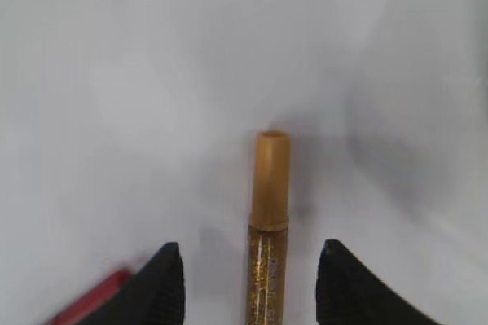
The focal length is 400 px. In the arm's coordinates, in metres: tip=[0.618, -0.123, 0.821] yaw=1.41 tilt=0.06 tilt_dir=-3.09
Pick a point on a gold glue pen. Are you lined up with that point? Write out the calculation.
Gold glue pen: at (266, 265)
Where the gripper would land: (247, 226)
Error right in the image ≈ 0.006 m
Error up in the image ≈ -0.013 m
Image right, in the arm's axes = (cos(yaw), sin(yaw)) = (cos(1.41), sin(1.41)) = (0.160, 0.987)
Image up, in the arm's axes = (-sin(yaw), cos(yaw)) = (-0.987, 0.160)
Move = error right × image right + error up × image up = 0.006 × (0.160, 0.987) + (-0.013) × (-0.987, 0.160) = (0.014, 0.004) m
Goal = tip + move = (0.618, -0.123) + (0.014, 0.004) = (0.632, -0.119) m
Distance to move = √(0.014² + 0.004²) = 0.015 m
Lined up (within 0.02 m)? 0.015 < 0.02, so yes
